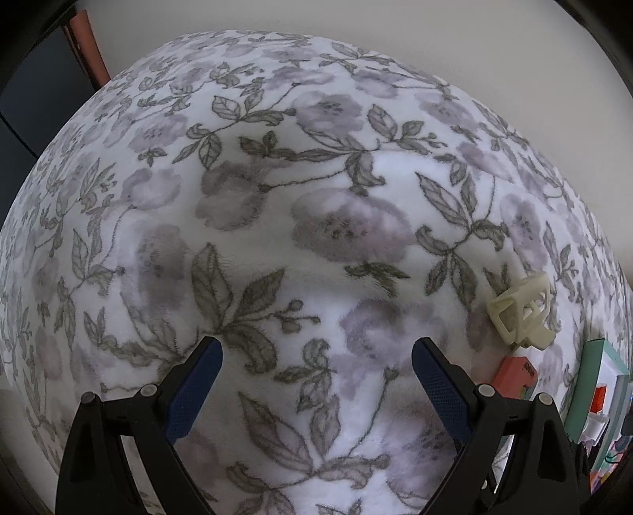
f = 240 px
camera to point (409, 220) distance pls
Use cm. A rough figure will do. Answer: 15cm.
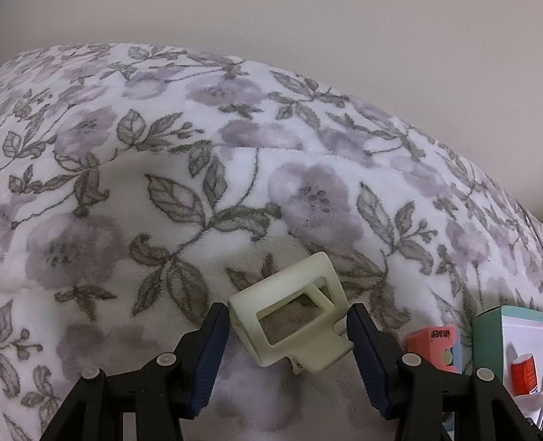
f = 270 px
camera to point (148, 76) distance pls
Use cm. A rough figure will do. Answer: 24cm.
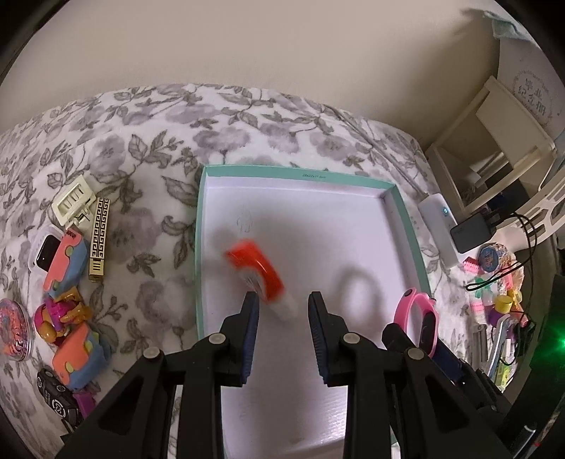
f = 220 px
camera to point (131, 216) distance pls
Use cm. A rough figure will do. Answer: 18cm.
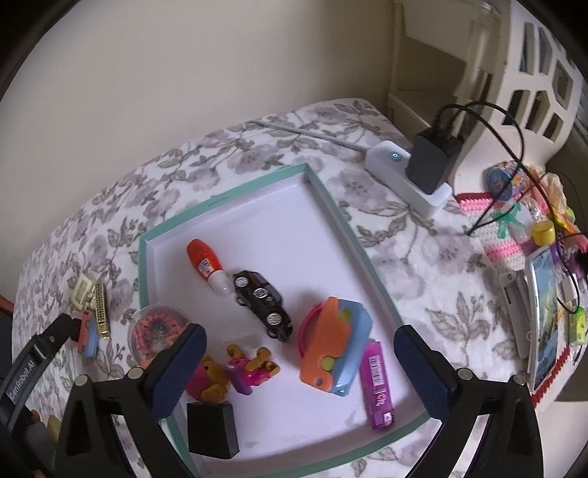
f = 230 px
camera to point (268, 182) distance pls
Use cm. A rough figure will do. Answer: 26cm.
